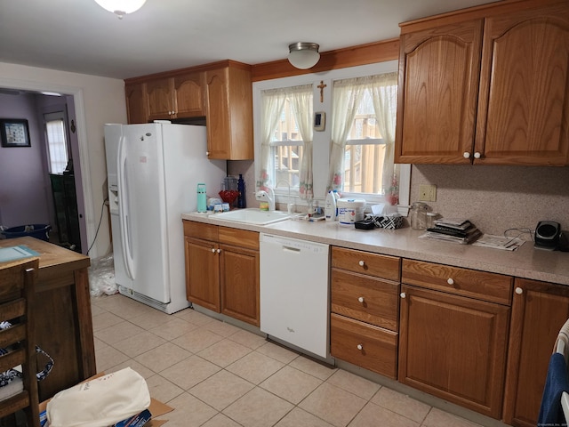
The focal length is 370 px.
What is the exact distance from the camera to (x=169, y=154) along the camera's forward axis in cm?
312

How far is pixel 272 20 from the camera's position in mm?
2156

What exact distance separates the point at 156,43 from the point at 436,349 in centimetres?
262

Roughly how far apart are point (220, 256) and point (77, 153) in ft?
6.65

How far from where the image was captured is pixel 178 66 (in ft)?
10.8

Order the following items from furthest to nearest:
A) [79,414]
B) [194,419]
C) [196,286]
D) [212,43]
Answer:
[196,286]
[212,43]
[194,419]
[79,414]

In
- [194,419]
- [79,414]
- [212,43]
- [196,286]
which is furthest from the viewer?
[196,286]

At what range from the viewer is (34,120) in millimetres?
5570

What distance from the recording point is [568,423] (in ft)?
2.42

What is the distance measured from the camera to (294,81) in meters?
3.06

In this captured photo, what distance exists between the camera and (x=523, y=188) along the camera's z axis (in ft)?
7.18

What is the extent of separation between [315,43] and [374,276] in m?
1.63

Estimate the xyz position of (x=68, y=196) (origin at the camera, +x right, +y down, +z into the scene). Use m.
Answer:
(-2.85, -0.23, 4.95)

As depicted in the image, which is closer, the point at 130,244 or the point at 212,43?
the point at 212,43

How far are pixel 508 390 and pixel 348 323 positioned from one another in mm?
873

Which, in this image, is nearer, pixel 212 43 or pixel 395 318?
pixel 395 318

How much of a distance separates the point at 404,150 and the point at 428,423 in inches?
59.8

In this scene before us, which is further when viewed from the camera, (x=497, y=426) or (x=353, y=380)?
(x=353, y=380)

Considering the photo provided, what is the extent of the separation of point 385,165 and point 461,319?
121 centimetres

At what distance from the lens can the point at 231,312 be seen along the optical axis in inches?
119

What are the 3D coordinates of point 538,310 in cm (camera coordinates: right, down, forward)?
(113, 43, 167)

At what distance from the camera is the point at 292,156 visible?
3262 millimetres

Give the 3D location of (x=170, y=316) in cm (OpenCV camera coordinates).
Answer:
(-100, 90, 327)
